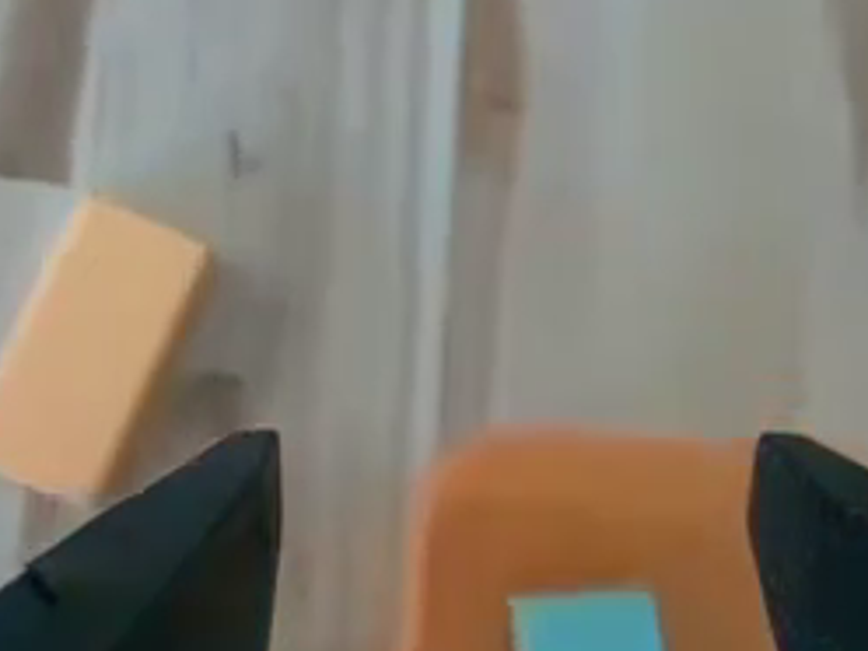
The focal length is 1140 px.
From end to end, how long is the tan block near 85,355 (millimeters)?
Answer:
Somewhere around 60mm.
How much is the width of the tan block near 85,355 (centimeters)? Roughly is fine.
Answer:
Looks like 3cm.
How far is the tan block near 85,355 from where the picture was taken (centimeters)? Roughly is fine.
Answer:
24cm.
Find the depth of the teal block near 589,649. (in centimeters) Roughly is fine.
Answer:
It's 24cm away.
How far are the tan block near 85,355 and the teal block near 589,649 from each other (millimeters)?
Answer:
Roughly 123mm.
